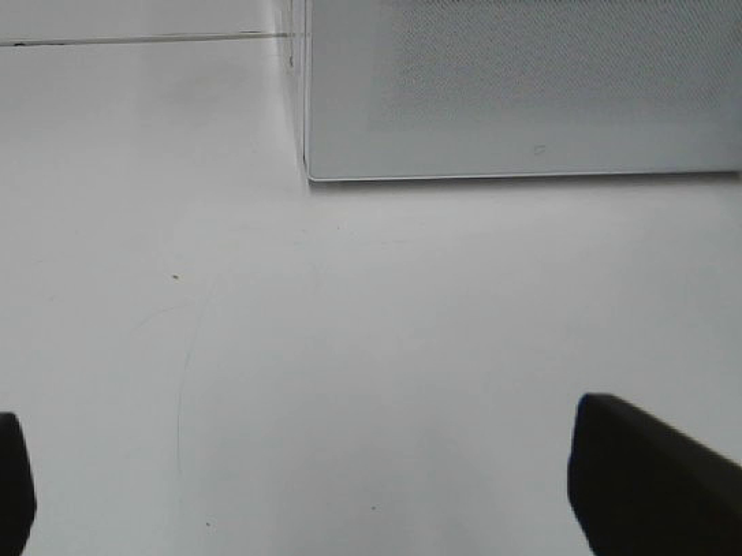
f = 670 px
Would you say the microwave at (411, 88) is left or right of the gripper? Right.
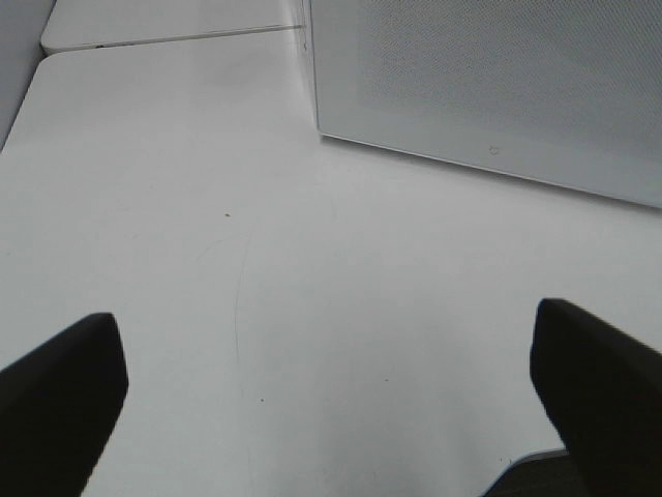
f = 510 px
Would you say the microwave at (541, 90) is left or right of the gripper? Right.
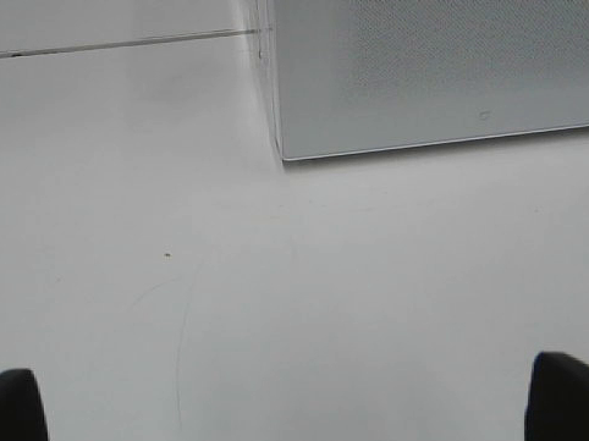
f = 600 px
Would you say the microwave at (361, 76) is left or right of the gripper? Right.
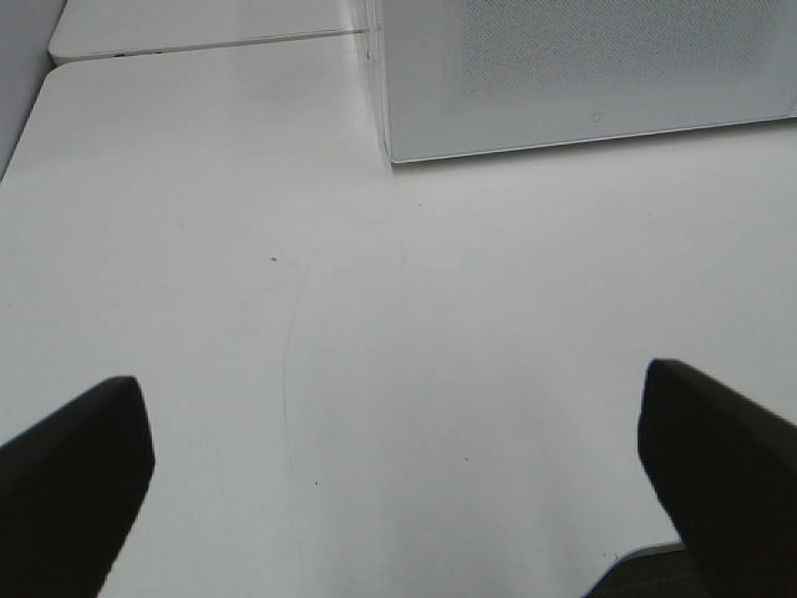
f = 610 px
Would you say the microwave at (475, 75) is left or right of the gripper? Right.
